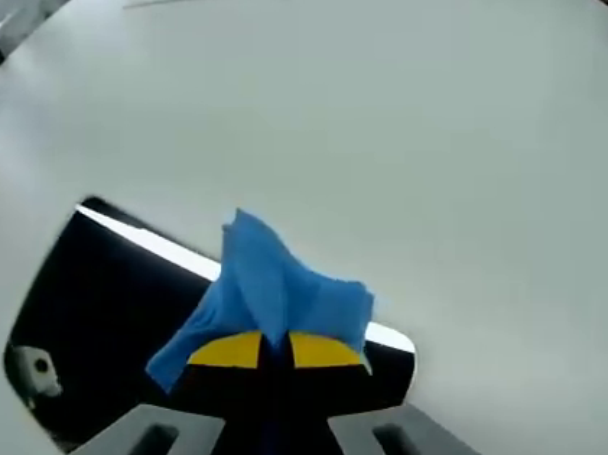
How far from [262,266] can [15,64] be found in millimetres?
719

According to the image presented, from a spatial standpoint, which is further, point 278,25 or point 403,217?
point 278,25

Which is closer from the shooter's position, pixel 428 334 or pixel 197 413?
pixel 197 413

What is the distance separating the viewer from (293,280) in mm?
118

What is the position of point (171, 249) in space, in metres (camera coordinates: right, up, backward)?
(-0.072, -0.013, -0.156)

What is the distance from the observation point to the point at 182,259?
153 millimetres

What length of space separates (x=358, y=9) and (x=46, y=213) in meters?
0.348

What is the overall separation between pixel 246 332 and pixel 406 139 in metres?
0.145

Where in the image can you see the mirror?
(93, 321)

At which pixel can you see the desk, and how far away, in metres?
(389, 90), 0.198 metres

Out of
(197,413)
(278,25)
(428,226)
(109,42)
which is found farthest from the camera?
(109,42)

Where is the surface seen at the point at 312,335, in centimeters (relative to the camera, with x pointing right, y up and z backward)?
(0.4, -4.0, -10.9)

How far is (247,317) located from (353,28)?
0.842 feet

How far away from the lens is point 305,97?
20.0 centimetres

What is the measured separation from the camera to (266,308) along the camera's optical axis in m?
0.113

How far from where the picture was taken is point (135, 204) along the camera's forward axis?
17.5cm

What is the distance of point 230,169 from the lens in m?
0.180

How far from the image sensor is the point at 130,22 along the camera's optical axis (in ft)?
0.988

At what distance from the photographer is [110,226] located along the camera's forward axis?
6.46 inches
